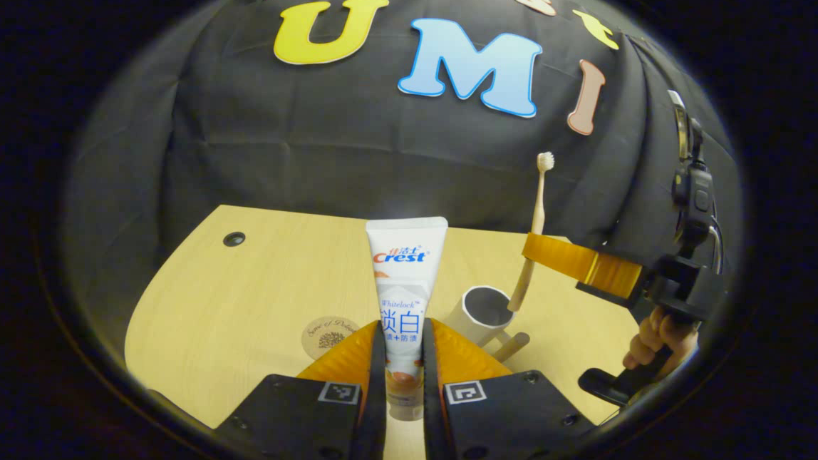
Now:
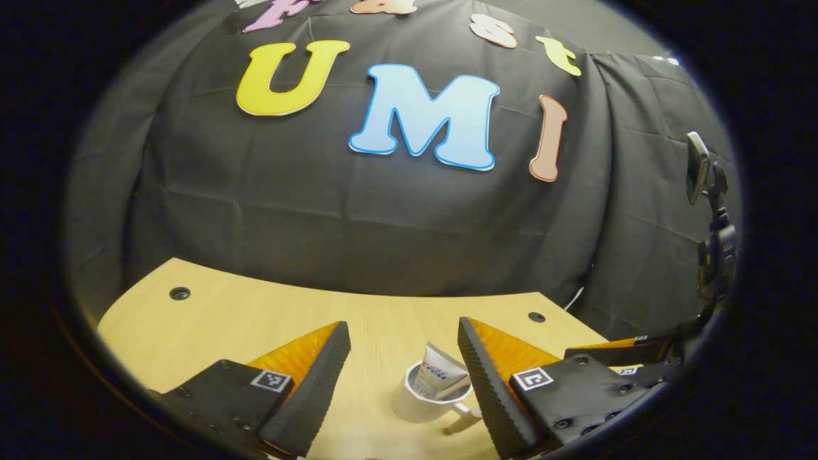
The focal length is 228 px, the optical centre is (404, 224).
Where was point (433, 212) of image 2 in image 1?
[477, 151]
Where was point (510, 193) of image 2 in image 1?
[549, 141]
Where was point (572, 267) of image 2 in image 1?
[599, 219]
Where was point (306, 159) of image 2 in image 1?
[356, 100]
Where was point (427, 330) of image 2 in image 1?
[470, 262]
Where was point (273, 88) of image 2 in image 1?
[313, 40]
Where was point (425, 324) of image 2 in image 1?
[468, 256]
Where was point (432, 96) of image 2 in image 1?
[478, 49]
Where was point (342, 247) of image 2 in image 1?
[392, 180]
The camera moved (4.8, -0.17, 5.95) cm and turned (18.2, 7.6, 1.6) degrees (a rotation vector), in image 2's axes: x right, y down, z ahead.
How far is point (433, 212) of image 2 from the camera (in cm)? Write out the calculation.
Match in image 1: (477, 151)
Lens distortion: too large to triangulate
Estimated depth ~ 68.0 cm
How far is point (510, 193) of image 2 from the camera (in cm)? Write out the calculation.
Match in image 1: (549, 141)
Lens distortion: too large to triangulate
Estimated depth ~ 69.3 cm
